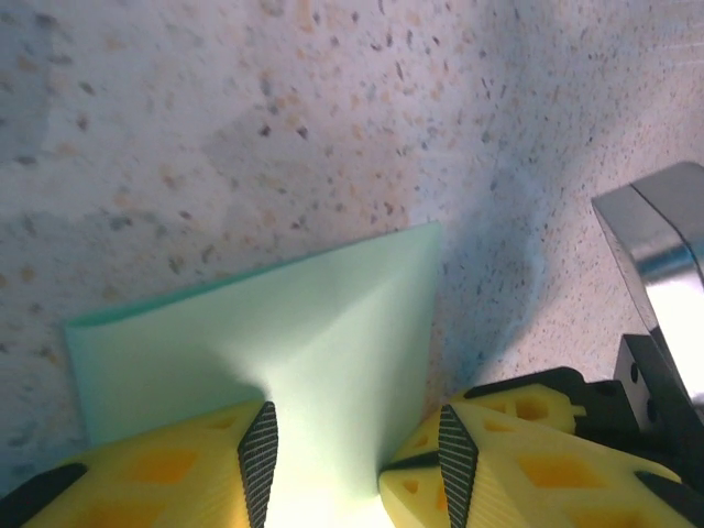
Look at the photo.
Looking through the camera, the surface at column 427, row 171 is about 11.3 centimeters away.
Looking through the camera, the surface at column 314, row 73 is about 8.1 centimeters away.
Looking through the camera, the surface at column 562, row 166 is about 16.9 centimeters away.
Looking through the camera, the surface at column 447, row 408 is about 8.6 centimeters away.
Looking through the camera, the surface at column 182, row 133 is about 6.8 centimeters away.
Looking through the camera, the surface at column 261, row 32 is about 7.2 centimeters away.
